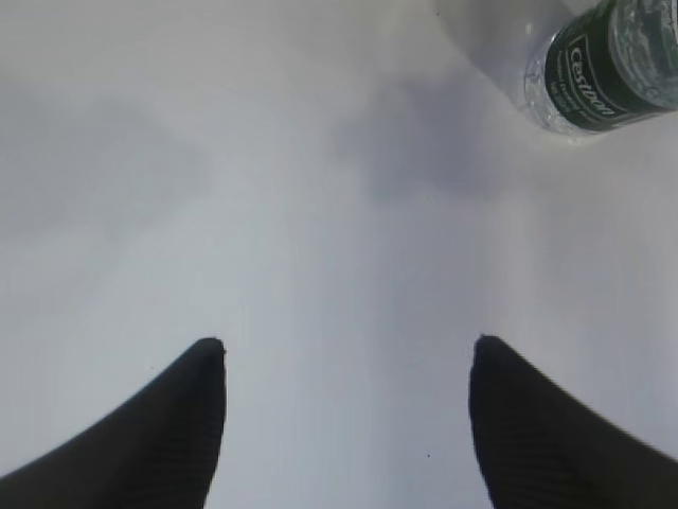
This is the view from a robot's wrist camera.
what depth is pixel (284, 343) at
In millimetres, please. About 272 millimetres from the camera.
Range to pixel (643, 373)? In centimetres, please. Maybe 29.5 centimetres.
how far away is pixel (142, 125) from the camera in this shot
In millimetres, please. 262 millimetres or so.
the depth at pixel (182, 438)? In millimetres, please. It's roughly 91 millimetres from the lens.
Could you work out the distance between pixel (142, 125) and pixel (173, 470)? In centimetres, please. That's roughly 21.1 centimetres.
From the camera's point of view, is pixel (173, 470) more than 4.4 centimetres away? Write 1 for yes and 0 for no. 1
